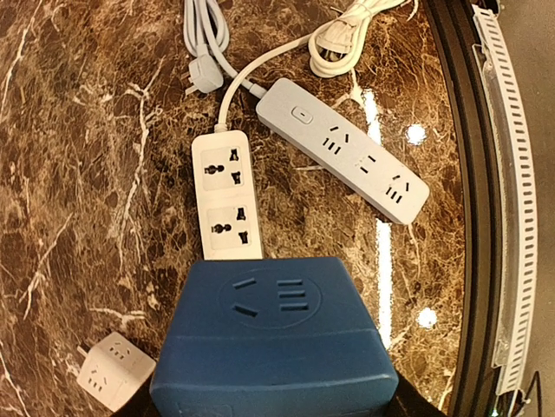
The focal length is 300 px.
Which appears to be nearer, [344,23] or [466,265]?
[344,23]

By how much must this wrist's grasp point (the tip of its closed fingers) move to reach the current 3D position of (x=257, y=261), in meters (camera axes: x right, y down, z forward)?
(-0.007, -0.035, 0.015)

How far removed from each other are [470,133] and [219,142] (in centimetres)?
27.0

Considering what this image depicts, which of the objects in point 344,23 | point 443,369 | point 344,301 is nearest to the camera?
point 344,301

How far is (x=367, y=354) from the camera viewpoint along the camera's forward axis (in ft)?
0.21

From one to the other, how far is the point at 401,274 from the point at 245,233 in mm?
160

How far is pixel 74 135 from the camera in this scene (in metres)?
0.28

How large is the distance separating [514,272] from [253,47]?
39.5cm

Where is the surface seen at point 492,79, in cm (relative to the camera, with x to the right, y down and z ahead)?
(27.5, -16.0, 27.1)

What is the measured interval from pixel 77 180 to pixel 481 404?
57.3 cm

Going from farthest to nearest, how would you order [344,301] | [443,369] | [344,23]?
1. [443,369]
2. [344,23]
3. [344,301]

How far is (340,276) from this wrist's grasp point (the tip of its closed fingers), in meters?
0.04

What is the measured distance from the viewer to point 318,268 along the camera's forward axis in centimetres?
10.3

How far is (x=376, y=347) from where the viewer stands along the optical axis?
66 mm

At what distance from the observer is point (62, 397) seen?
0.895 ft

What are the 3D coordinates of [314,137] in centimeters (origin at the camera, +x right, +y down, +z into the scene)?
(3.8, -6.1, 24.8)

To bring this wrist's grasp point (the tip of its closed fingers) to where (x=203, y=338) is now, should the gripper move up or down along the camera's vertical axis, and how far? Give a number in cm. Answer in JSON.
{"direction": "up", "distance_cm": 2.2}

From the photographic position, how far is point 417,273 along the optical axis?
272 mm

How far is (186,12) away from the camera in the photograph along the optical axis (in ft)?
0.85

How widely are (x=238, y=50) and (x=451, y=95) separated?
0.24m

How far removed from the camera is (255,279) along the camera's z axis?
0.10 metres

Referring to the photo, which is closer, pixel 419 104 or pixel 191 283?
pixel 191 283

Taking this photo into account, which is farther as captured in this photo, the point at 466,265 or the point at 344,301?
the point at 466,265

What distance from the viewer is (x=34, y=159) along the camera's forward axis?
278mm

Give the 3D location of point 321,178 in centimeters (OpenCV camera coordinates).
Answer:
(4.8, -2.9, 27.5)

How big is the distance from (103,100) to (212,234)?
19.9 centimetres

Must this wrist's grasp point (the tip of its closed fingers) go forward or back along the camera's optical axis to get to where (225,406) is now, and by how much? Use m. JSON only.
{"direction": "back", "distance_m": 0.036}
